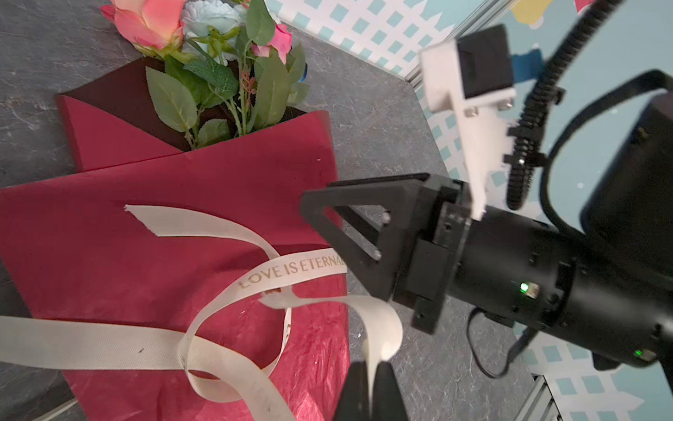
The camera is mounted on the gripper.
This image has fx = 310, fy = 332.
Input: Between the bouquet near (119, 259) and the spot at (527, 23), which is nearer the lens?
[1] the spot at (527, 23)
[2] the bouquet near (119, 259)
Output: [2]
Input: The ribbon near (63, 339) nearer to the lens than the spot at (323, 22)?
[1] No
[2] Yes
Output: [2]
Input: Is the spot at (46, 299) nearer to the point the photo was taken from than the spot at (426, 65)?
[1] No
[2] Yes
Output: [1]
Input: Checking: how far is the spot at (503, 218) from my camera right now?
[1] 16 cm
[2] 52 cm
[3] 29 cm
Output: [1]
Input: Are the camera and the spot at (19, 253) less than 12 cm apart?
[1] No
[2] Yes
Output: [1]
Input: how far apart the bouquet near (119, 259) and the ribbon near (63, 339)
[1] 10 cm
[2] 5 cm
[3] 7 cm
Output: [2]
